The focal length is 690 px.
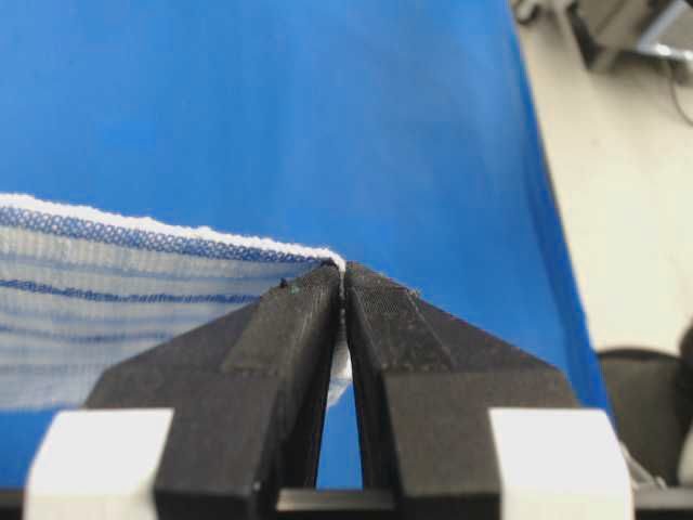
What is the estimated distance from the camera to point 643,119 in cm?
163.5

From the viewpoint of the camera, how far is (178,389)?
8.5cm

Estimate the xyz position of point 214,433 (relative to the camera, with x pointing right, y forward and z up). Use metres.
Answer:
(-0.013, 0.075, -0.019)

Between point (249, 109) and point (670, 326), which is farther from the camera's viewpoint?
point (670, 326)

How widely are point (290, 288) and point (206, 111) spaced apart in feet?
0.88

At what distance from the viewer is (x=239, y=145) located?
380 millimetres

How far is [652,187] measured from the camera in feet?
5.03

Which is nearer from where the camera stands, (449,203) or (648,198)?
(449,203)

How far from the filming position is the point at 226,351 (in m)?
0.10

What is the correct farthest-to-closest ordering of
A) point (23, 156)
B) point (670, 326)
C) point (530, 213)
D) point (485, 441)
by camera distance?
point (670, 326)
point (530, 213)
point (23, 156)
point (485, 441)

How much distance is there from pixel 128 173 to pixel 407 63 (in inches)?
8.00

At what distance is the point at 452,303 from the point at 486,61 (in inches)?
7.63

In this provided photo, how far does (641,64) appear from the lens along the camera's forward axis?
5.672ft

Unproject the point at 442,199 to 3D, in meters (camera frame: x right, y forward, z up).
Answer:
(0.064, 0.411, 0.033)

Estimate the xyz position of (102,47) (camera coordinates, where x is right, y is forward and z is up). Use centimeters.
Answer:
(-12.8, 38.0, 11.5)

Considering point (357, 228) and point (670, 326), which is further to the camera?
point (670, 326)

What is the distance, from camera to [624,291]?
135.5 cm

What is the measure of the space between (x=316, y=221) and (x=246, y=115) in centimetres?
7.5

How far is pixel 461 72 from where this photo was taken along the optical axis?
1.529ft

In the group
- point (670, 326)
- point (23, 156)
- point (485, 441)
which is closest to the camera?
point (485, 441)

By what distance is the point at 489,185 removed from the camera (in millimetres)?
428

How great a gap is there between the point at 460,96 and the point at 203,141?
180 mm

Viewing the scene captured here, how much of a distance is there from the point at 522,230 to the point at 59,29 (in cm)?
29.0
